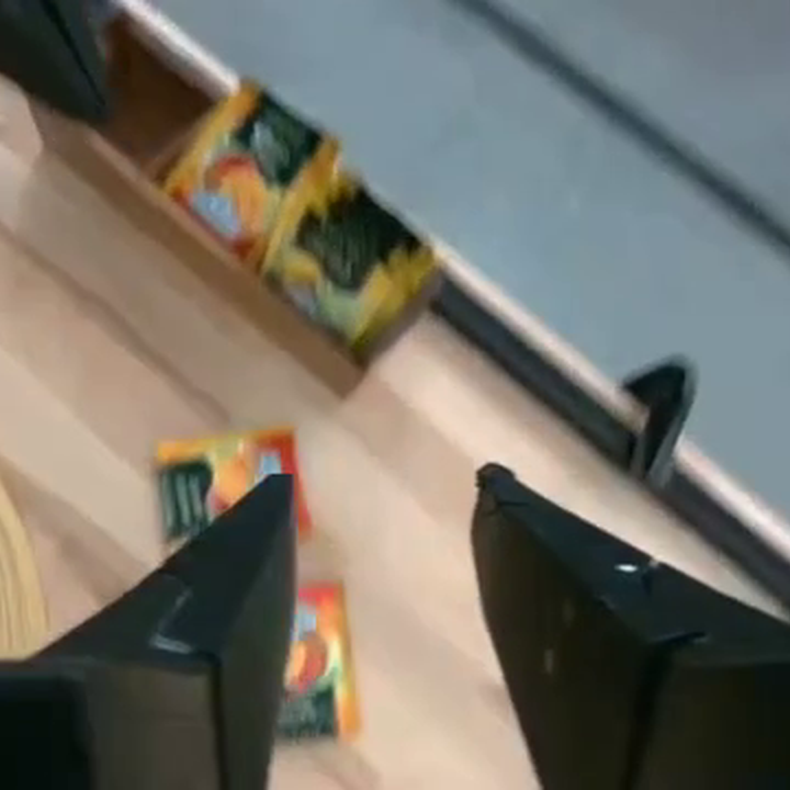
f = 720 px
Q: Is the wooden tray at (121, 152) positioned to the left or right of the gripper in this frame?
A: left
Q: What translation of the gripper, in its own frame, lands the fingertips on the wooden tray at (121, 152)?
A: left 135 mm, up 38 mm, forward 349 mm
